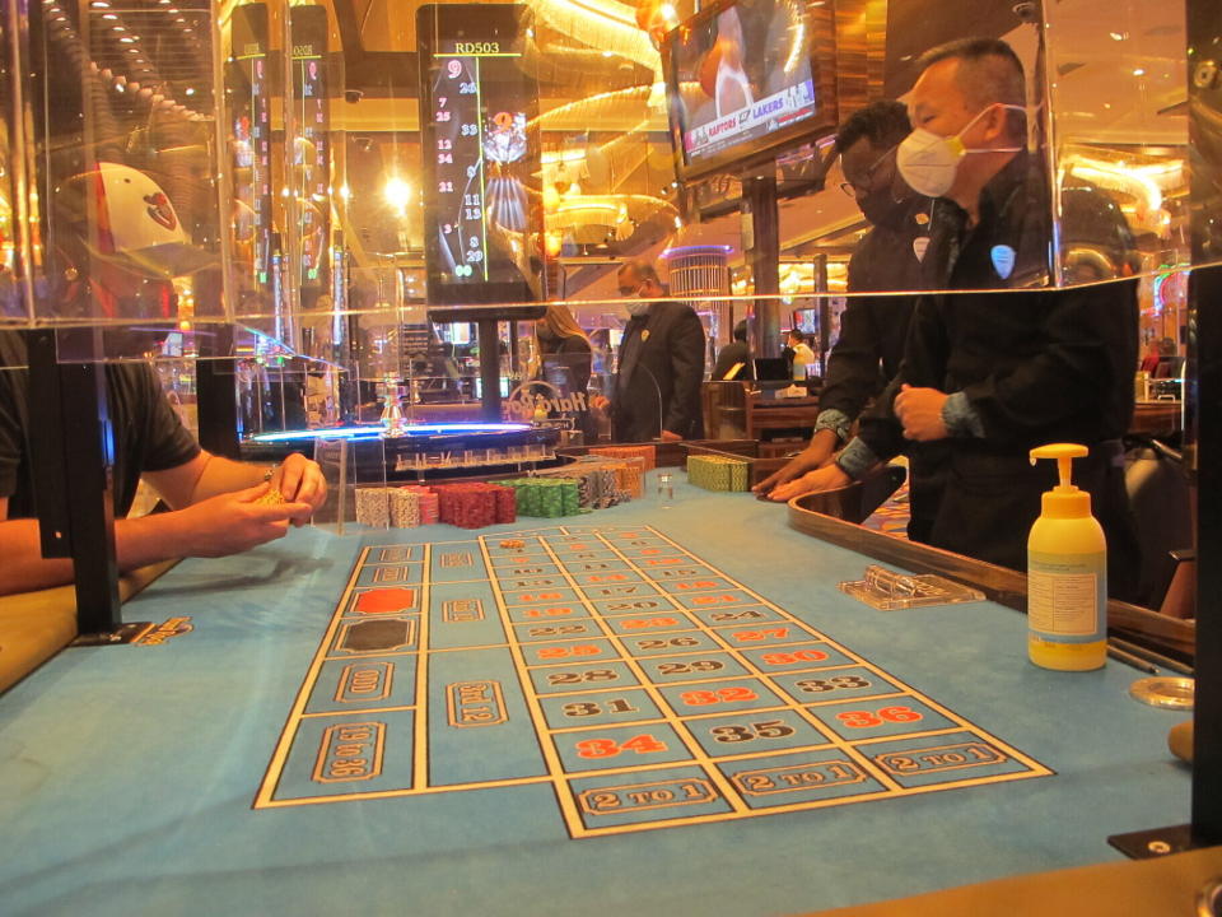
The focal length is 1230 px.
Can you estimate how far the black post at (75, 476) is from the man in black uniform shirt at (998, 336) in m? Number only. 1.55
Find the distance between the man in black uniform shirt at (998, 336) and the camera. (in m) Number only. 2.22
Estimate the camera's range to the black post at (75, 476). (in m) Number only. 1.59
